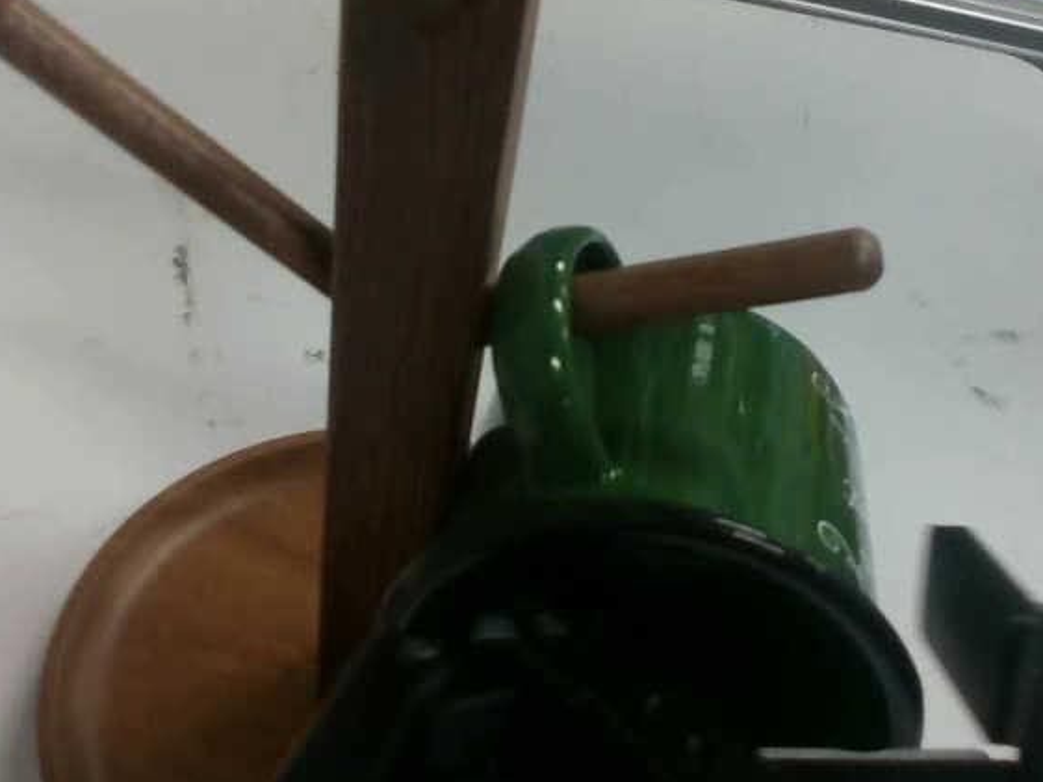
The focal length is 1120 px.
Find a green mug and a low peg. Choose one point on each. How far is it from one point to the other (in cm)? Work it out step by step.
Green mug: pixel (722, 418), depth ≈ 19.0 cm
Low peg: pixel (730, 285), depth ≈ 17.2 cm
Gap across the image ≈ 2.1 cm
Depth gap = 19.0 − 17.2 = 1.8 cm
Distance = √(gap across the image² + depth gap²) = √(2.1² + 1.8²) = 2.8 cm
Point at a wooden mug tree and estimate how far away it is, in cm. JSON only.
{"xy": [416, 262], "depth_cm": 16.8}
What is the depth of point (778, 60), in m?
0.582
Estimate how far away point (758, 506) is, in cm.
17.7
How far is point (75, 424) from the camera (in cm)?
34.0
